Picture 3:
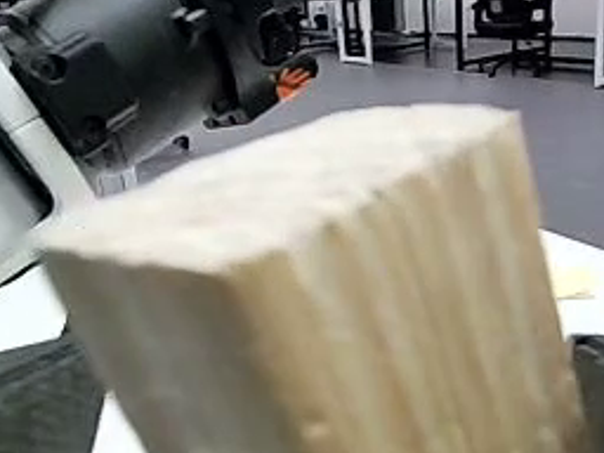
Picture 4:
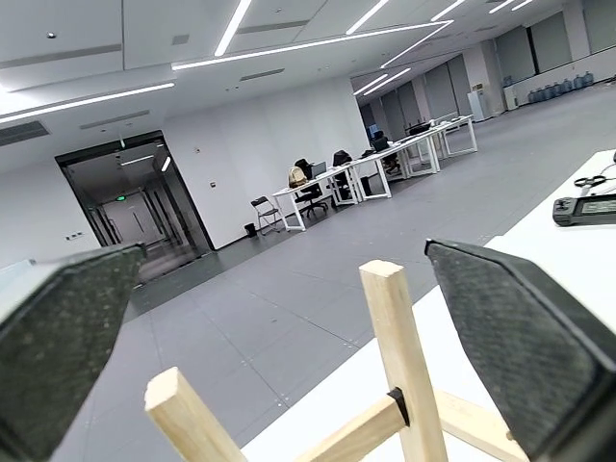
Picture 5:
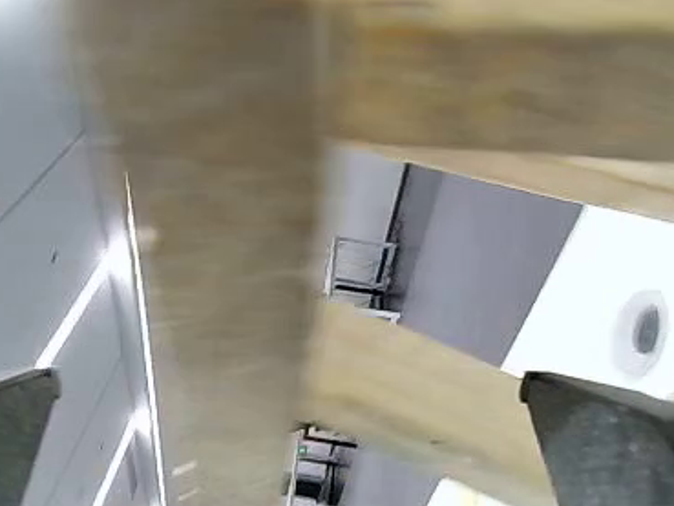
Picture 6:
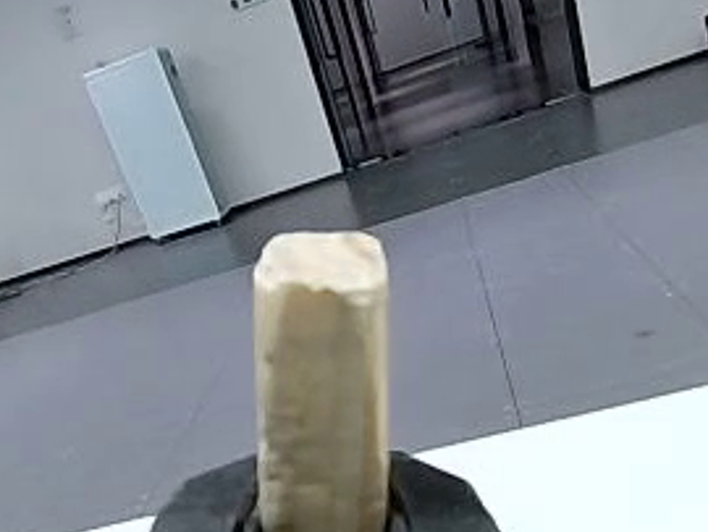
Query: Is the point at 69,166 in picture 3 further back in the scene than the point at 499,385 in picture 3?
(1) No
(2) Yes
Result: (2)
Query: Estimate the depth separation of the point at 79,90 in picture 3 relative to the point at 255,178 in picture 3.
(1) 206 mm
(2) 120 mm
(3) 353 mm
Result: (2)
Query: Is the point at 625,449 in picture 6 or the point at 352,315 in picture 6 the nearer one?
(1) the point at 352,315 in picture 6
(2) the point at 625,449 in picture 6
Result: (1)
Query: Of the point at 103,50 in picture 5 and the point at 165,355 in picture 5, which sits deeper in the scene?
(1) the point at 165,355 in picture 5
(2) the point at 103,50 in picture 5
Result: (1)
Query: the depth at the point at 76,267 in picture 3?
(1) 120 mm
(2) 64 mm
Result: (2)
